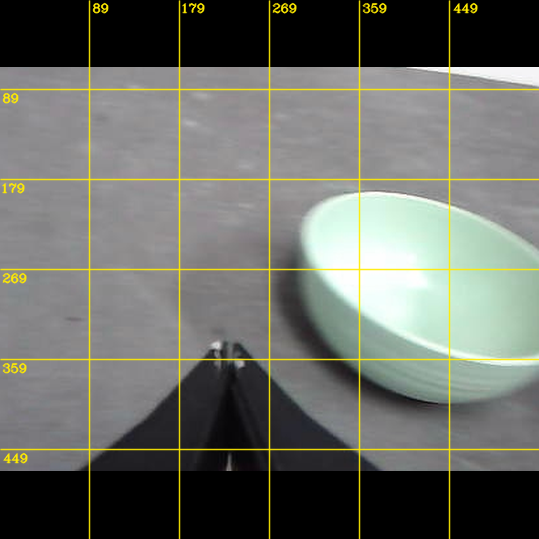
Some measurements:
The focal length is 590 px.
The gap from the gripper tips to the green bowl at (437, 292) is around 0.256 meters.
